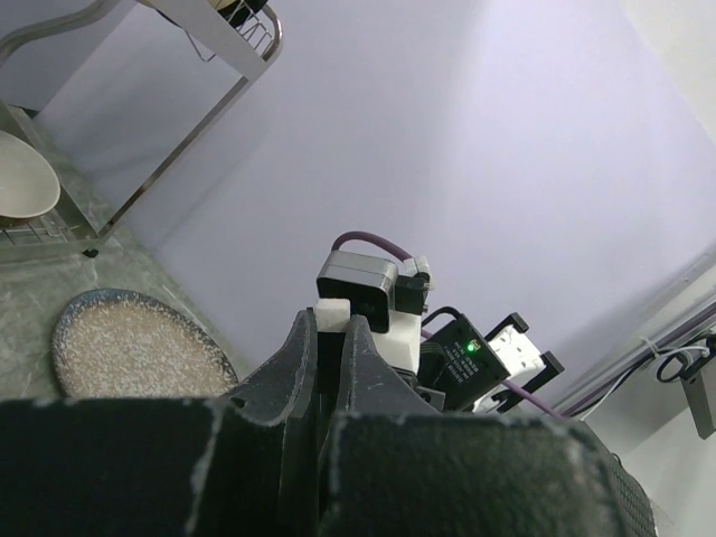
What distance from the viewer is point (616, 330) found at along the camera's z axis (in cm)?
75.5

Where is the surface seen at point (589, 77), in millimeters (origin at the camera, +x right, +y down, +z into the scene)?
(373, -311, 695)

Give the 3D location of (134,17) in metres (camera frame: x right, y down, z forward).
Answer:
(-0.382, -0.438, 0.746)

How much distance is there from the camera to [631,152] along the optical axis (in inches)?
27.83

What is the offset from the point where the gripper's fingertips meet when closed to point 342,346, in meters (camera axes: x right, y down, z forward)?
(0.002, 0.002, -0.034)

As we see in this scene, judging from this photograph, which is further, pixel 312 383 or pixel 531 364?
pixel 531 364

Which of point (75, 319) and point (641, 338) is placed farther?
point (641, 338)

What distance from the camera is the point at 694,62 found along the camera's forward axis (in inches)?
26.90

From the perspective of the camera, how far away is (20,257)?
1.680ft

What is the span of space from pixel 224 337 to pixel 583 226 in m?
0.661

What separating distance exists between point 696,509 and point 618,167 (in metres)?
0.709

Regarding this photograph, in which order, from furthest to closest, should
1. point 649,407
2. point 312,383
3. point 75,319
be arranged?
point 649,407, point 75,319, point 312,383

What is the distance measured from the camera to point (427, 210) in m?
0.752

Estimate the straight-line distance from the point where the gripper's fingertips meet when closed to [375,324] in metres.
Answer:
0.104

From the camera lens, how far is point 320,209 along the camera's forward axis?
769 millimetres

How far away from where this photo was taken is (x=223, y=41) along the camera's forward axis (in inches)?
16.33

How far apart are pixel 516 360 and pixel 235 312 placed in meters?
0.518

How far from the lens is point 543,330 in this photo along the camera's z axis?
76.6 cm

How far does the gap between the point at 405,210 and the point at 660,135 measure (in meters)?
0.426

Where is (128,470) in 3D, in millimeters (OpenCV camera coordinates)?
(-16, 14, 31)

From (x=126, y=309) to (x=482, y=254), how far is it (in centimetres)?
55.9

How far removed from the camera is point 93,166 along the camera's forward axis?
2.611 ft

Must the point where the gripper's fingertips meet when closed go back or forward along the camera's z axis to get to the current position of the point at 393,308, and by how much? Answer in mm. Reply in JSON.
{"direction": "forward", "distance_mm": 101}

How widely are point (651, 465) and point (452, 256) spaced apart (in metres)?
0.600

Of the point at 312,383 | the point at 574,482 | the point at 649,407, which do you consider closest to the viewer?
the point at 574,482

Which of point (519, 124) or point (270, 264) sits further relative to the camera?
point (270, 264)

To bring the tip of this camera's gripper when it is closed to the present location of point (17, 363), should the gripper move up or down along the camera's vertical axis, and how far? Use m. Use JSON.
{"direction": "down", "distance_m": 0.072}
